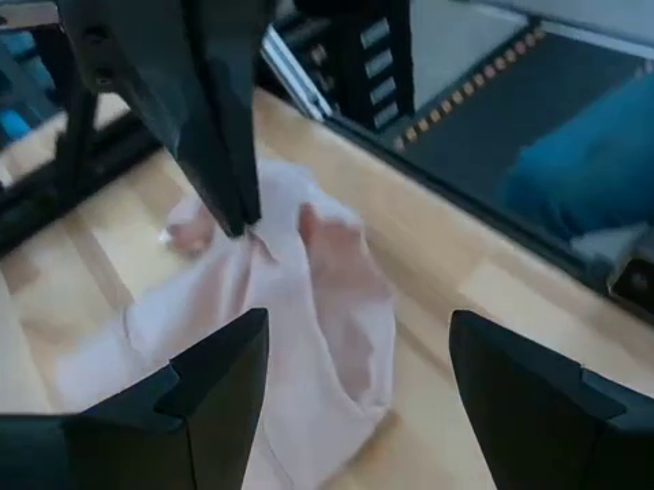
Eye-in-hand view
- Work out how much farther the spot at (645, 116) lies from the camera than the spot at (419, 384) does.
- 0.362 metres more distance.
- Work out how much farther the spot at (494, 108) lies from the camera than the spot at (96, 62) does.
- 1.393 metres more distance.
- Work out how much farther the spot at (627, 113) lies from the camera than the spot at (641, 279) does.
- 0.407 metres more distance.
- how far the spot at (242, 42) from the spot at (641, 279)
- Somewhere around 0.237 metres.
